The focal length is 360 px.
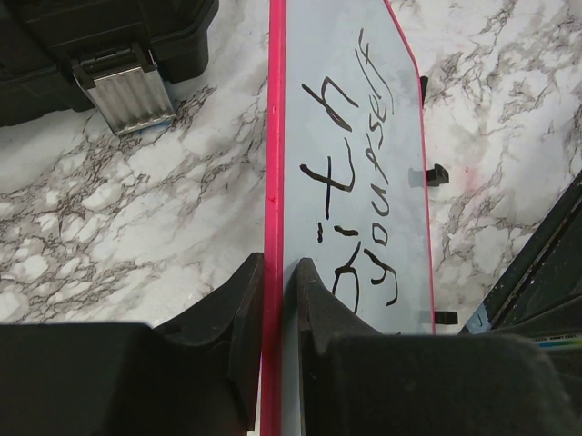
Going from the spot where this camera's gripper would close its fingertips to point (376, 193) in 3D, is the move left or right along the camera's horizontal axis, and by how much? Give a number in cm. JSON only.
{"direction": "right", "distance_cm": 6.2}

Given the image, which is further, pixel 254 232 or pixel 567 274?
pixel 567 274

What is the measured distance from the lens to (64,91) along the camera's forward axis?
1.041 feet

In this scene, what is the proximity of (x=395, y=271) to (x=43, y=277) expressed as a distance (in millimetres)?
320

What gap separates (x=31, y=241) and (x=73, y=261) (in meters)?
0.04

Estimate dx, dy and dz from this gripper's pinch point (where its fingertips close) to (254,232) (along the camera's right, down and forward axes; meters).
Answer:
(-0.034, -0.008, 0.217)

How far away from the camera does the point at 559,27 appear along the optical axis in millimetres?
469

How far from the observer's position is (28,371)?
32 mm

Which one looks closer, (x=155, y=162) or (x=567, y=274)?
(x=155, y=162)

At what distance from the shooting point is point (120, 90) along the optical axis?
1.042 ft

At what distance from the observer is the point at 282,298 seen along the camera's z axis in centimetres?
12.9

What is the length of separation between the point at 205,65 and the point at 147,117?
0.08 meters

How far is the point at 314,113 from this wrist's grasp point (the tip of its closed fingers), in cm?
7.7

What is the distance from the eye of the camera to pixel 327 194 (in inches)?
6.93

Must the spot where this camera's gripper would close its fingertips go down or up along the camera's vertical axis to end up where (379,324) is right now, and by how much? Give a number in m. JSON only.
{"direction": "down", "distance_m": 0.045}

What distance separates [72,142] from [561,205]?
0.55 metres

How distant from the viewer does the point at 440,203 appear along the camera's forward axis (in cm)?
40.1

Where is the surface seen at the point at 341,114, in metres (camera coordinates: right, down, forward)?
(0.027, -0.060, 0.200)

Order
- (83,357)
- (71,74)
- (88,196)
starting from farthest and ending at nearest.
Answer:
(88,196) → (71,74) → (83,357)

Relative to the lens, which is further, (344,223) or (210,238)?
(210,238)

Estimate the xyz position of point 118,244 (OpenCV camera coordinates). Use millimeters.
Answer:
(-171, 22, 347)

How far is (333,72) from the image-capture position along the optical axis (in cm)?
19.5

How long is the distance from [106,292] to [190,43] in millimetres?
240

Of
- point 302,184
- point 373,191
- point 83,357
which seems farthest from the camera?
point 373,191

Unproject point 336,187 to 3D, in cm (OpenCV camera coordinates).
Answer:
(2.2, -1.8, 18.5)

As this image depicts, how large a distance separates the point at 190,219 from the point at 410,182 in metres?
0.22

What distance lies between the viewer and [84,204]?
1.147 feet
